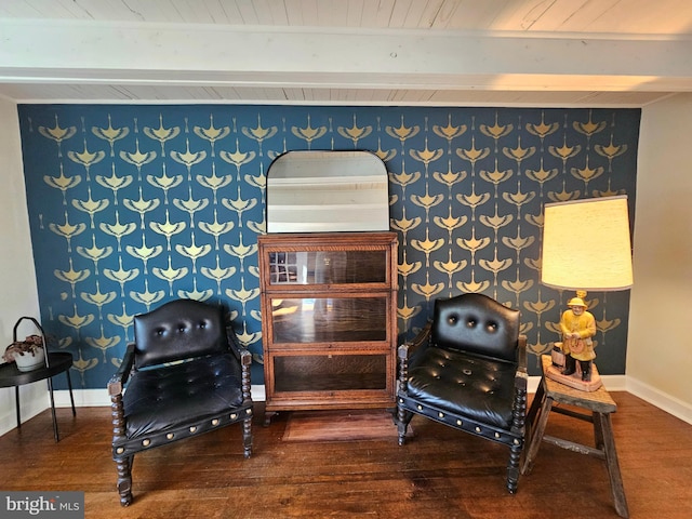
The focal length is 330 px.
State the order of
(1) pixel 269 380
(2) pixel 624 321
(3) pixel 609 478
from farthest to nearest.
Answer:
(2) pixel 624 321, (1) pixel 269 380, (3) pixel 609 478

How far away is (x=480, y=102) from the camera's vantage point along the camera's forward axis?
2.42 meters

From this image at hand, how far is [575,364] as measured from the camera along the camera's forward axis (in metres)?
1.80

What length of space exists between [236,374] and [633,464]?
2.42 meters

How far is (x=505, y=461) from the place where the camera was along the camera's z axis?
1941 millimetres

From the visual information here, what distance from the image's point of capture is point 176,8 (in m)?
1.52

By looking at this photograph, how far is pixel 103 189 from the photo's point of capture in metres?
2.43

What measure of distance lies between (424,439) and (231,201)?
215cm

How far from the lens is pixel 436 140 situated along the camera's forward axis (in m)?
2.49

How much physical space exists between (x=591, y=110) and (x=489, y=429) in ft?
8.01

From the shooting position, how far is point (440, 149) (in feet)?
8.20

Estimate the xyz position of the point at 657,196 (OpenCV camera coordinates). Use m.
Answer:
(2.31, -0.47, 2.43)

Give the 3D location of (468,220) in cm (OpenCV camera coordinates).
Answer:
(96, -31, 256)

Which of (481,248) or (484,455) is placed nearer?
(484,455)

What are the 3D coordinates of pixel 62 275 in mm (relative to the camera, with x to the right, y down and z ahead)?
(-2138, 118, 2475)

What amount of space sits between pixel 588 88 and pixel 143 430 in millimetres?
3106

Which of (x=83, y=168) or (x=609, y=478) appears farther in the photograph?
(x=83, y=168)

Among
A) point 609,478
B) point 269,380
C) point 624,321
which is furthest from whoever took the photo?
point 624,321

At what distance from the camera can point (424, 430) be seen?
2.24 metres

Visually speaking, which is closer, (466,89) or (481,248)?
(466,89)

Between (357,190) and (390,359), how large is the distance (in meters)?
1.24

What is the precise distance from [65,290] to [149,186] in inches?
40.4

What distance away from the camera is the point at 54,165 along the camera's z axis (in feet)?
7.86
